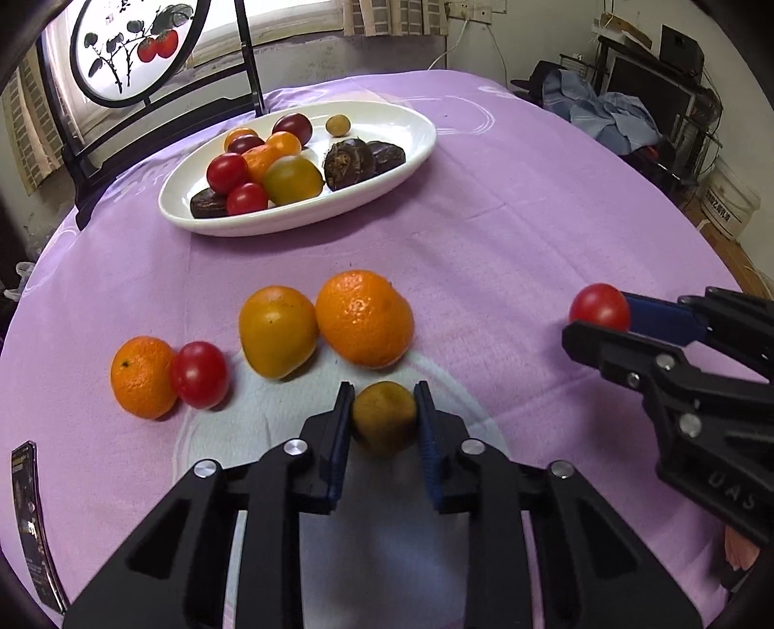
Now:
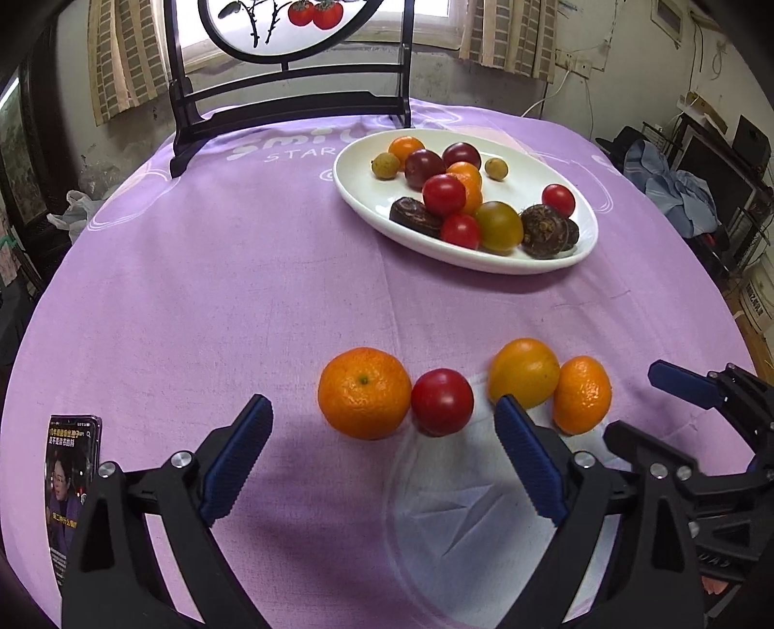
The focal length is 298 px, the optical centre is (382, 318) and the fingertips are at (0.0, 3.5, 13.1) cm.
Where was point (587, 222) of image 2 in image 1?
[422, 142]
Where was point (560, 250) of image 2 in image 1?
[363, 179]
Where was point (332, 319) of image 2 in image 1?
[148, 320]
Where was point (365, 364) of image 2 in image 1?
[129, 350]
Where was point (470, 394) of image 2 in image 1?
[220, 363]
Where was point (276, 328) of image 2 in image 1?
[115, 339]
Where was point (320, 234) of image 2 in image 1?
[157, 247]
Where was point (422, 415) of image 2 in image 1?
[177, 389]
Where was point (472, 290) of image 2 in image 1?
[270, 254]
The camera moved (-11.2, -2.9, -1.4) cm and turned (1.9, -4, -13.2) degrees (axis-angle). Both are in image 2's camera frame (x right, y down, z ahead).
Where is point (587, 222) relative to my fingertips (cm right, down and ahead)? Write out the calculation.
Match in image 1: (422, 142)
Lens distortion: too large to triangulate
Depth by eye ≈ 22.0 cm
Right of the camera ≈ 19.2 cm
Down from the camera ≈ -9.0 cm
From the fingertips = (right, down, depth) - fingertips = (19.2, -9.0, 22.0) - (0.0, 3.5, 13.1) = (19.2, -12.5, 8.9) cm
Between the fingers? no
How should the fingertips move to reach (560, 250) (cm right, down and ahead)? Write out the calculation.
Match in image 1: (363, 179)
Lens distortion: too large to triangulate
Depth by eye ≈ 19.0 cm
Right of the camera ≈ 13.3 cm
Down from the camera ≈ -5.1 cm
From the fingertips = (right, down, depth) - fingertips = (13.3, -5.1, 19.0) - (0.0, 3.5, 13.1) = (13.3, -8.6, 5.9) cm
Between the fingers? no
